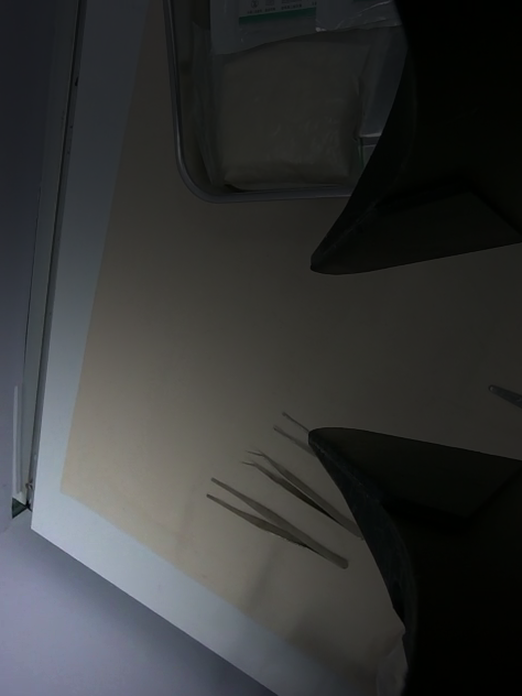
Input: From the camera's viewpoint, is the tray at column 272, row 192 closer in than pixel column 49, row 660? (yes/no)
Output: Yes.
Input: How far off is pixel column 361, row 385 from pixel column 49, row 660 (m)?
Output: My estimate is 0.455 metres.
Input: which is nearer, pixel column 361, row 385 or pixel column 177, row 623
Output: Pixel column 361, row 385 is closest.
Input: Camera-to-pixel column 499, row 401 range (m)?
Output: It's roughly 0.283 metres from the lens.
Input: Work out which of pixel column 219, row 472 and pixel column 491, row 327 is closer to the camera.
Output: Pixel column 491, row 327.
